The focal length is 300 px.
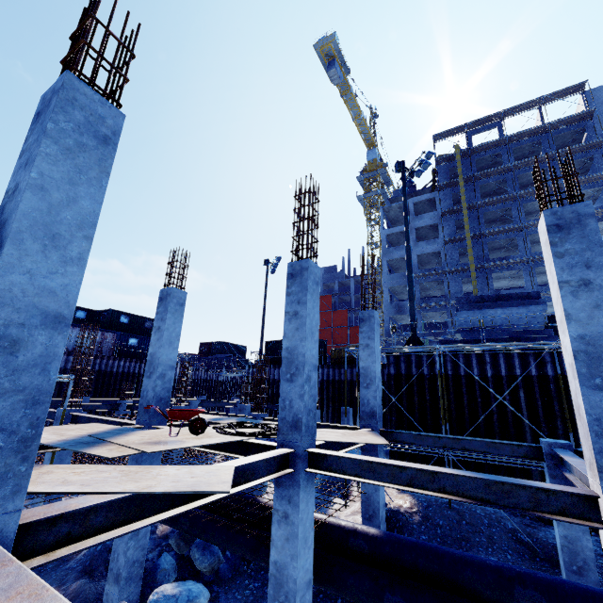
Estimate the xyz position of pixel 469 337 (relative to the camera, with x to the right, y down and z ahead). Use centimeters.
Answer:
(907, 196, 1627)

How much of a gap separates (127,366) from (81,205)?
29.0 metres

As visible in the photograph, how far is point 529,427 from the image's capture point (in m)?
11.5

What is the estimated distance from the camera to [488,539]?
9617mm

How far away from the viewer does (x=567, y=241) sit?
467 centimetres

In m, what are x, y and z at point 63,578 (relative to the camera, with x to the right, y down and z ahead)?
(-7.26, 8.46, 9.20)

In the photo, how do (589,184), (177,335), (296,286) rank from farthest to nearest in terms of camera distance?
(589,184) > (177,335) > (296,286)

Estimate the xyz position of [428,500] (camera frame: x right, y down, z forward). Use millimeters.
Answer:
(4771, 7503, 11352)

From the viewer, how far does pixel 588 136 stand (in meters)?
33.8

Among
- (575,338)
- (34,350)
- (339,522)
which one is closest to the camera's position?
(34,350)

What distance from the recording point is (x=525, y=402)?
11773 millimetres

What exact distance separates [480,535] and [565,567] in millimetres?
2932

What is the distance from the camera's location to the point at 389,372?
581 inches

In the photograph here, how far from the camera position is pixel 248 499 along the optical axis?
29.7 feet

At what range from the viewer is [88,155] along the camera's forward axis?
3.12 metres

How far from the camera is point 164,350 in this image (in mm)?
9148

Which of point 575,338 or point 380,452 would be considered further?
point 380,452

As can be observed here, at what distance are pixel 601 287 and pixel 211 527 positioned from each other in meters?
10.8

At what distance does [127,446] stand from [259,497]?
195 inches

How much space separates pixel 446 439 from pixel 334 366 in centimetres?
1580

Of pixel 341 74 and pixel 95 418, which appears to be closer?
pixel 95 418

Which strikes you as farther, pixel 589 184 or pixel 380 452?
pixel 589 184

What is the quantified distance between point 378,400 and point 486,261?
32.6 meters
